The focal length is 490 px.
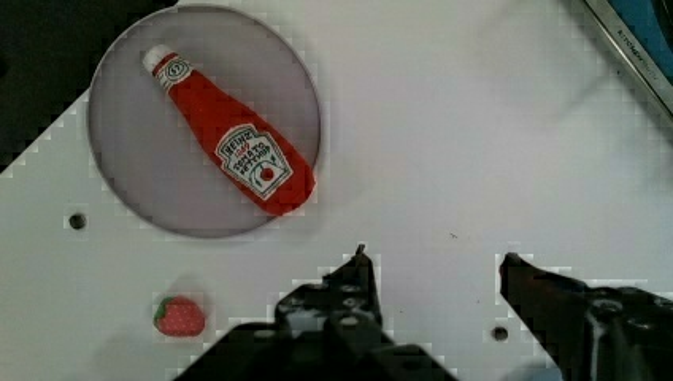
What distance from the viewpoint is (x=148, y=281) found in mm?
515

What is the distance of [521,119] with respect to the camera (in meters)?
0.53

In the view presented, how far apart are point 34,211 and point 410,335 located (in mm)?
417

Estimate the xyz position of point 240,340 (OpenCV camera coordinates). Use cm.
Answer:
(-2.1, 3.2, 10.1)

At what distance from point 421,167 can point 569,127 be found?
0.16 meters

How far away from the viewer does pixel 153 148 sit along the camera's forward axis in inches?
19.91

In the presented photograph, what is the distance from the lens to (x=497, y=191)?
0.52 m

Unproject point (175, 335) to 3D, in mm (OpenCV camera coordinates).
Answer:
(-172, 154, 502)

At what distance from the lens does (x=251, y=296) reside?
51.4 centimetres

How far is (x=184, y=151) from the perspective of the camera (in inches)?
19.98

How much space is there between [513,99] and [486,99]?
29 mm

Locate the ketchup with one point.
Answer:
(238,146)

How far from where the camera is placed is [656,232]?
516mm

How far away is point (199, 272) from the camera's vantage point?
1.690 ft

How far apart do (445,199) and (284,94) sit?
0.20 m

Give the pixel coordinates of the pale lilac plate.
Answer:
(143, 159)
